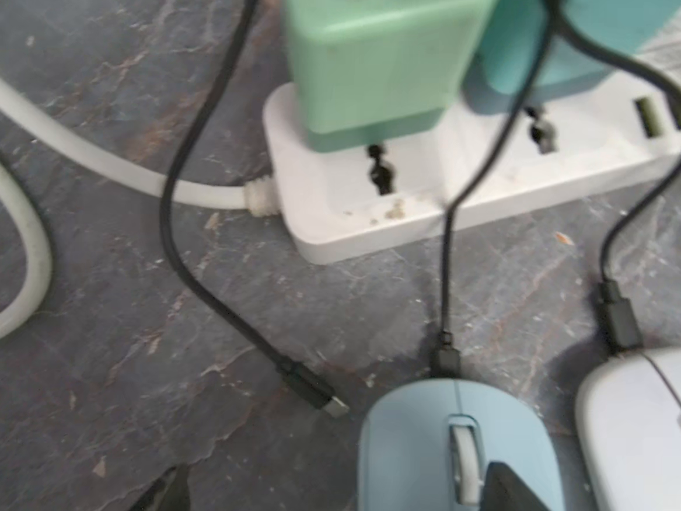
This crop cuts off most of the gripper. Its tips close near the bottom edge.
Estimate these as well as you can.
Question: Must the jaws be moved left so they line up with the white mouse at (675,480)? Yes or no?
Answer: No.

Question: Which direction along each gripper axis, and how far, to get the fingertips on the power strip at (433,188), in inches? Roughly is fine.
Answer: right: 1, then up: 2, then forward: 2

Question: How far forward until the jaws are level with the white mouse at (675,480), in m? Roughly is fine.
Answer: 0.01

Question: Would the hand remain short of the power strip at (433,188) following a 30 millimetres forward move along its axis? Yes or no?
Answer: Yes.

